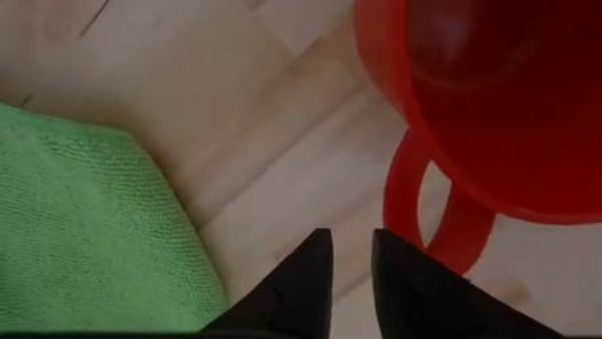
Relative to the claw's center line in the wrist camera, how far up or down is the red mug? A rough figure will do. 5cm up.
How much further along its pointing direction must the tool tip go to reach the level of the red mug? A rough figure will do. 6cm.
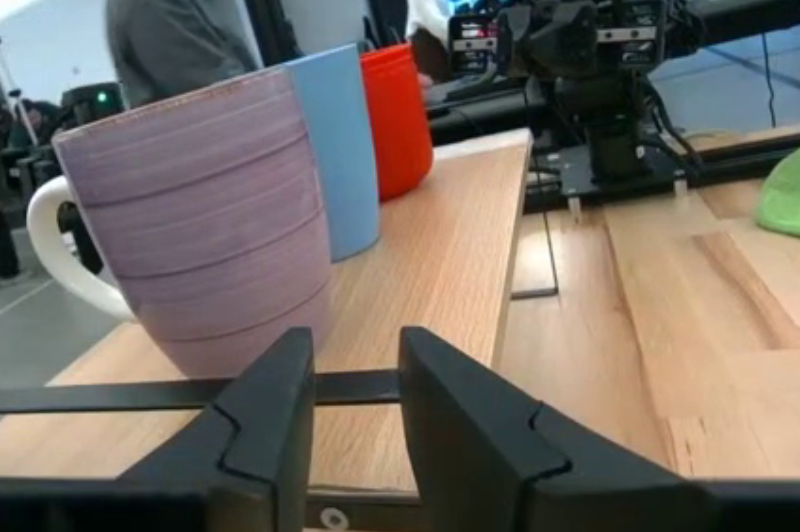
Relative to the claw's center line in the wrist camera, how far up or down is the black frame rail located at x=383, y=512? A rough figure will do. 6cm down.
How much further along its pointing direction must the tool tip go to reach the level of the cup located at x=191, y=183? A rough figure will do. 8cm.
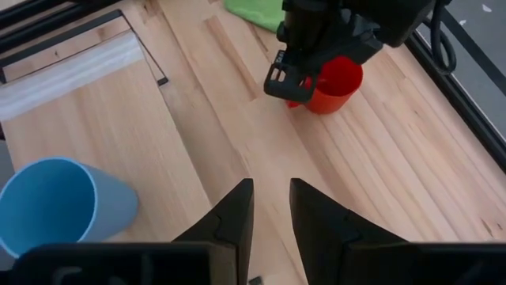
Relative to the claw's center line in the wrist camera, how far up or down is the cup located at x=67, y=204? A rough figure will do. 9cm down.
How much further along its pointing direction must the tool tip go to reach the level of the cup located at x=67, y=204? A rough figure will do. 12cm.
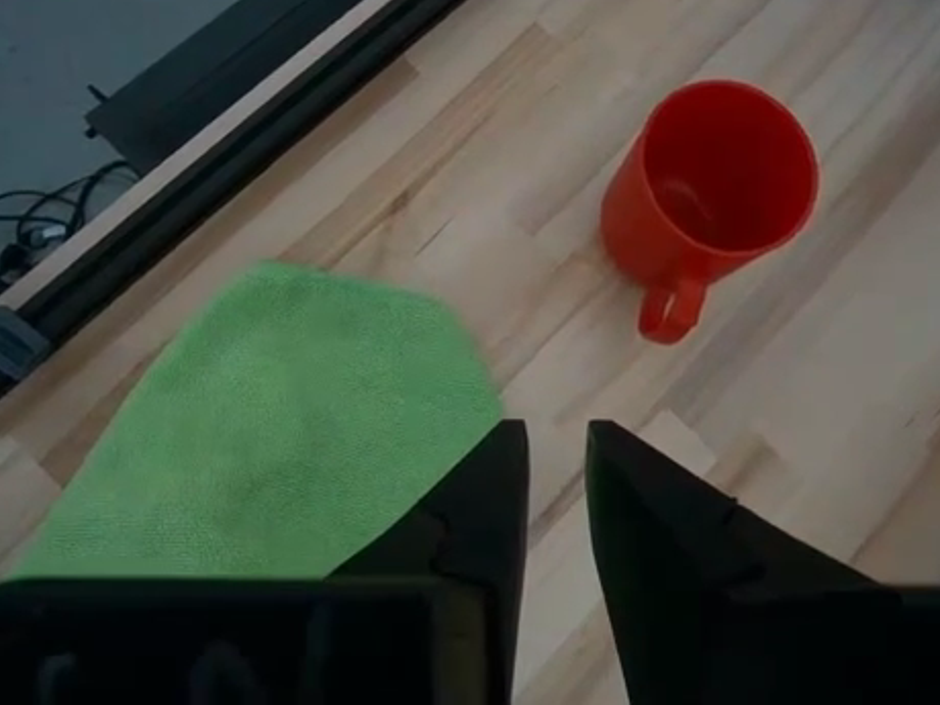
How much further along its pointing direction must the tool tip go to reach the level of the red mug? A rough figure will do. 29cm.
